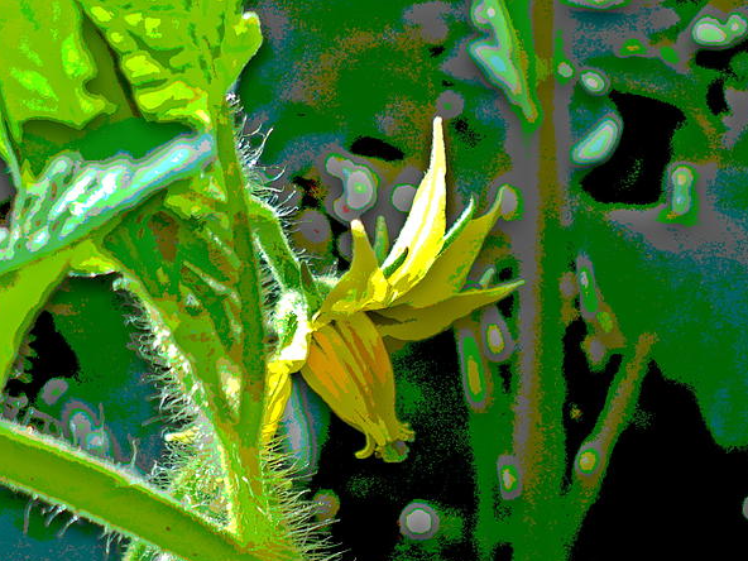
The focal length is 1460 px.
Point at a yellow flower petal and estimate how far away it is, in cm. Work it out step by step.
Position in the image: (421, 225)
Edges: (401, 297), (440, 119)
Size in the image = sqrt((440 - 401)^2 + (297 - 119)^2) = 182 px
Physical size: about 1.5 cm
Distance from the camera = focal length * physical size / size in the image = 1460 * 1.5 / 182 = 12.0 cm
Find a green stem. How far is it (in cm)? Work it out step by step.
Position in the image: (252, 327)
Edges: (225, 104), (248, 513)
Size in the image = sqrt((248 - 225)^2 + (513 - 104)^2) = 410 px
Physical size: about 2.9 cm
Distance from the camera = focal length * physical size / size in the image = 1460 * 2.9 / 410 = 10.3 cm
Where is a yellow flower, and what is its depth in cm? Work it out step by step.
Position in the image: (384, 312)
Edges: (268, 439), (498, 193)
Size in the image = sqrt((498 - 268)^2 + (439 - 193)^2) = 337 px
Physical size: about 2.8 cm
Distance from the camera = focal length * physical size / size in the image = 1460 * 2.8 / 337 = 12.1 cm
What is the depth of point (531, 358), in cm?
16.3
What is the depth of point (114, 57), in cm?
9.8
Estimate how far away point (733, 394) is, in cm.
15.6
